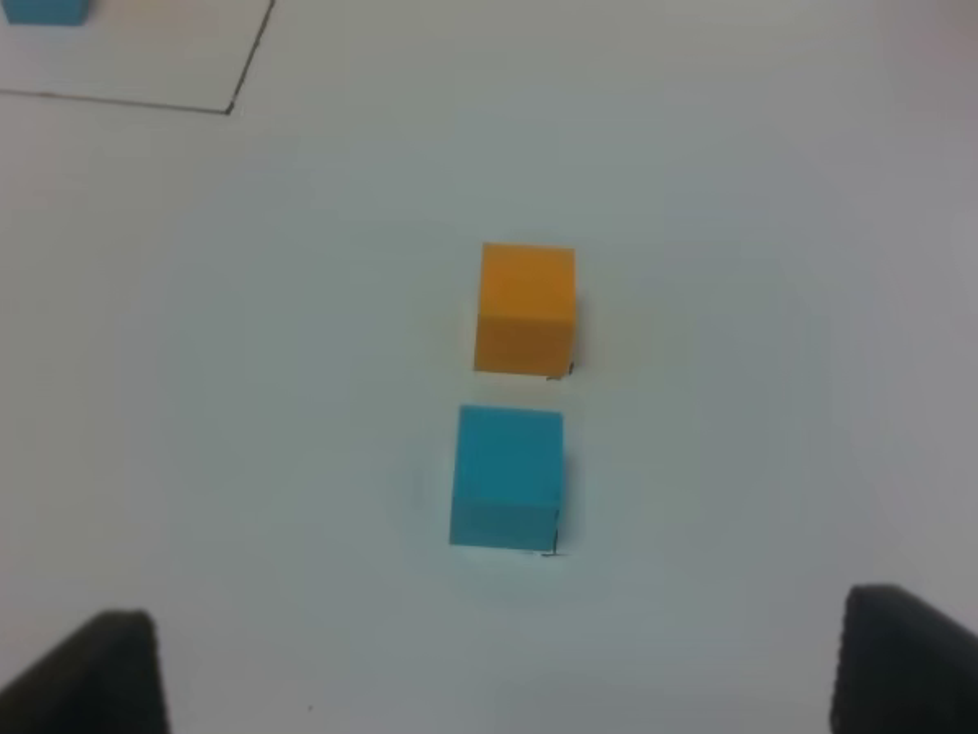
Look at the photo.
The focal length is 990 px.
- approach-axis distance from the fingertips to the orange cube at (524, 306) (m): 0.293
- the orange cube at (524, 306) L/R of the jaws: right
